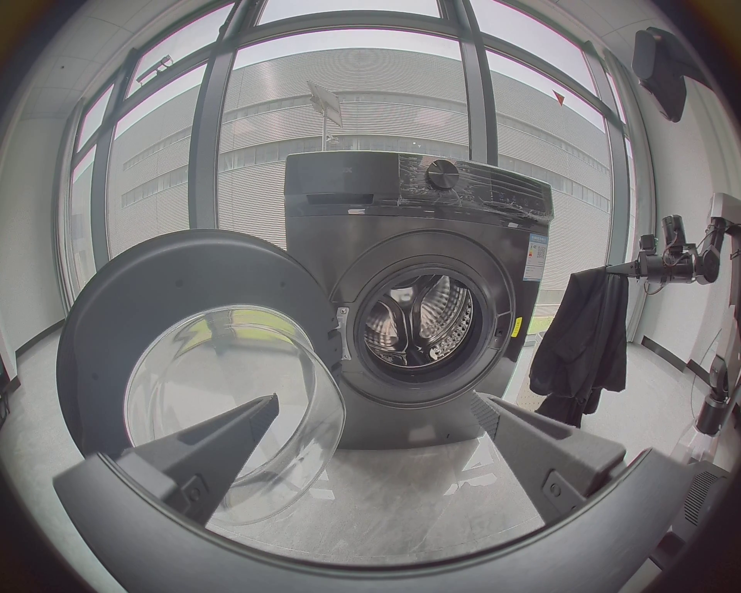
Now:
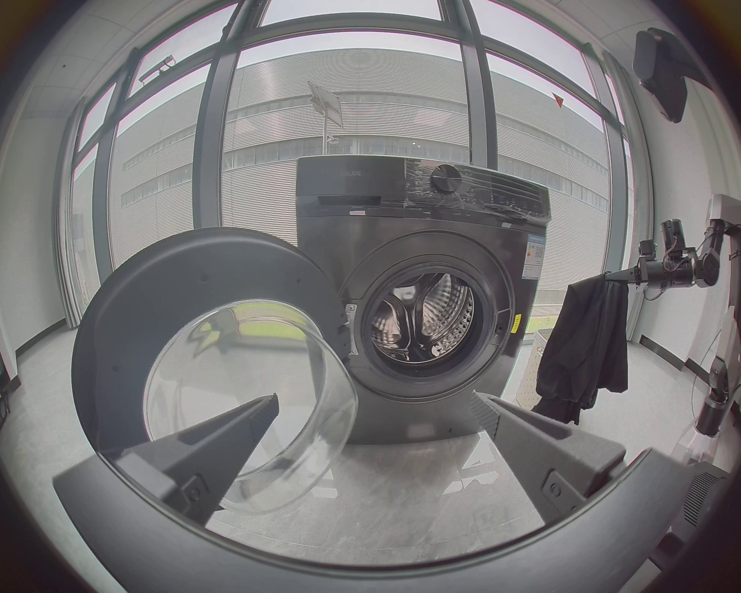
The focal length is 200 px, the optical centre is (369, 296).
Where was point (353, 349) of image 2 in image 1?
[346, 354]
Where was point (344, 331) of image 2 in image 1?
[335, 336]
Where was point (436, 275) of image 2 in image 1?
[434, 276]
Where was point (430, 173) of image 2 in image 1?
[426, 169]
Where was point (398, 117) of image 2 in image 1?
[395, 115]
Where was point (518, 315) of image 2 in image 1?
[518, 318]
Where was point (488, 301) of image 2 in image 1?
[487, 304]
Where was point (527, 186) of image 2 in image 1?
[529, 183]
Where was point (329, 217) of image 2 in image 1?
[319, 216]
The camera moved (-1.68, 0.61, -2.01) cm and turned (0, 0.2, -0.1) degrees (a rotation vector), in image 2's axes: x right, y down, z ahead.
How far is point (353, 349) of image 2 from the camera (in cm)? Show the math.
Same point in image 1: (346, 354)
Lens distortion: small
Corrected for the turn = (346, 354) rotated by (0, -0.2, 0.1) degrees = (345, 354)
Disparity in x = 345 − 353 = -8 px, too small to triangulate
Depth ≈ 47.6 cm
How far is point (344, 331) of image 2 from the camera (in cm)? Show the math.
Same point in image 1: (335, 336)
Lens distortion: small
Corrected for the turn = (335, 336) rotated by (0, -0.2, 0.1) degrees = (334, 336)
Disparity in x = 334 − 344 = -10 px
Pixels from centre = 334 − 369 = -35 px
Depth = (focal length × move right − pixels from centre × move ahead) ÷ disparity = (200 × (-1.68) − (-35) × (-2.01)) ÷ (-10) = (-336 − 70.35) ÷ (-10) = -406.35 ÷ (-10) = 40.6 cm
